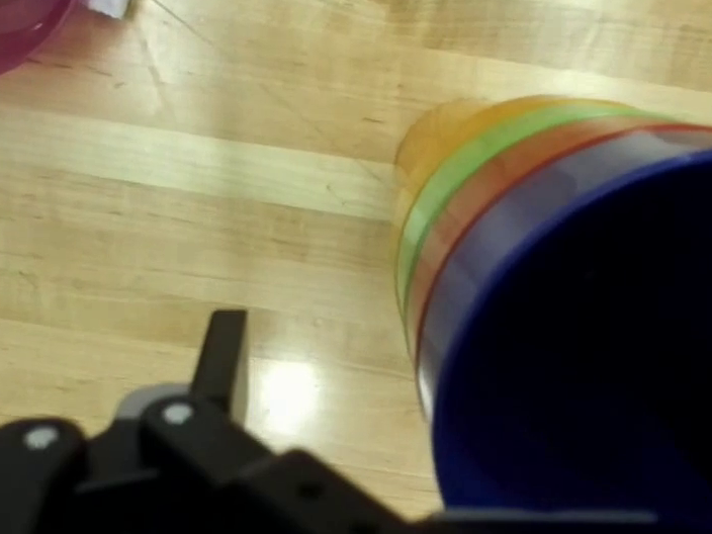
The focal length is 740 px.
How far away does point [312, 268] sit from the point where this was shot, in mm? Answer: 348 millimetres.
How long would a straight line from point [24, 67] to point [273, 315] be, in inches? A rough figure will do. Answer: 6 inches.
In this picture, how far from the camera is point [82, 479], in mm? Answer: 103 millimetres.
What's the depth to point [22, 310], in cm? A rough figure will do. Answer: 35 centimetres.
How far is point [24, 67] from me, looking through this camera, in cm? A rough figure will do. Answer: 32 centimetres.
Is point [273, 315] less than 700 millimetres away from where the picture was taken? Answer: Yep.
